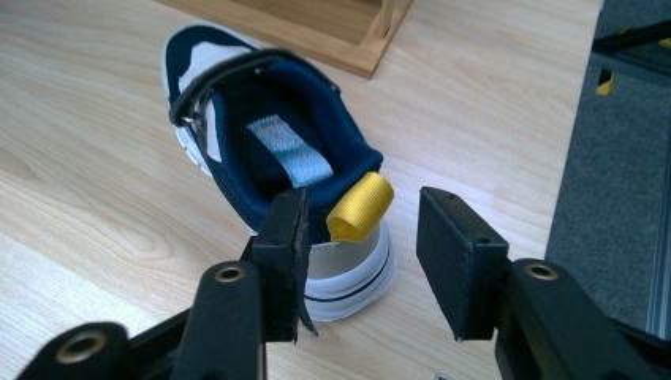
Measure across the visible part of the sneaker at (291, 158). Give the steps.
Physical span ≈ 21.5 cm
Opposite edges: (189, 25), (388, 286)
Span in pixels = √((388 - 189)² + (286 - 25)²) = 328 px
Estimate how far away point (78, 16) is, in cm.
30.4
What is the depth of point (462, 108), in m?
0.270
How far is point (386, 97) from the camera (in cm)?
27.3
